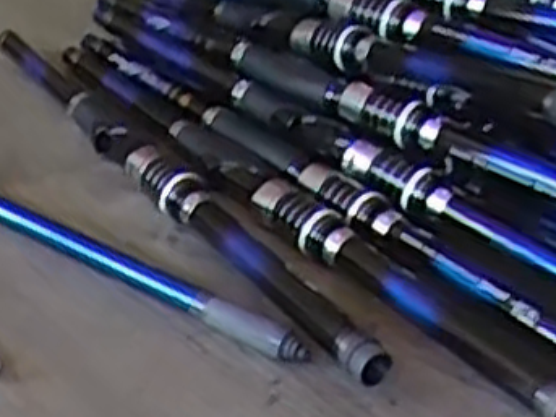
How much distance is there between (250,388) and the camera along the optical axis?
47.0 centimetres

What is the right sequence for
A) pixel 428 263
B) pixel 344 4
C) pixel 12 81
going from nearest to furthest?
pixel 428 263
pixel 344 4
pixel 12 81

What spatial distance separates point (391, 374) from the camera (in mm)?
480

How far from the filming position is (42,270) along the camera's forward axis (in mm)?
539

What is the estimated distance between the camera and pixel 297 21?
0.715 m

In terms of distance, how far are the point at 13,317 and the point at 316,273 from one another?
0.153m

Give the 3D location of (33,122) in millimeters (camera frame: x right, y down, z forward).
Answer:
(-167, -59, 708)

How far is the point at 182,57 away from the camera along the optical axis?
0.752 meters

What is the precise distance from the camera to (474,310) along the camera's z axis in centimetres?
51.9

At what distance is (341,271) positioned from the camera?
1.783 ft

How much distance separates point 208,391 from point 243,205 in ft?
0.555

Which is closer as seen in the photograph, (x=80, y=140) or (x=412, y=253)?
(x=412, y=253)

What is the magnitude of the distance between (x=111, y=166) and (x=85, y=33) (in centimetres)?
23.2

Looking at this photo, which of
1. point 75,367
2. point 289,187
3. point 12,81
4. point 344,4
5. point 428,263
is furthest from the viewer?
point 12,81

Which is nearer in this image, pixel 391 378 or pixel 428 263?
pixel 391 378

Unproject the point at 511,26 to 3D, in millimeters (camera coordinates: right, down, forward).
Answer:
(141, -110, 649)

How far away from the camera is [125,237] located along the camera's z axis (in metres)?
0.589

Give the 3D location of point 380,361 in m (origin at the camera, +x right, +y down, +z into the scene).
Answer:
(0.044, 0.066, 0.461)

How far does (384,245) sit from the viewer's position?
56.0 centimetres

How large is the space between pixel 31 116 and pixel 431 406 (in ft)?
1.228

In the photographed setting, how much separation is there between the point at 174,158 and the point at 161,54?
0.128 meters

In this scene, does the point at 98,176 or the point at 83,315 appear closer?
the point at 83,315

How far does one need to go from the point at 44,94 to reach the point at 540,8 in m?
0.341
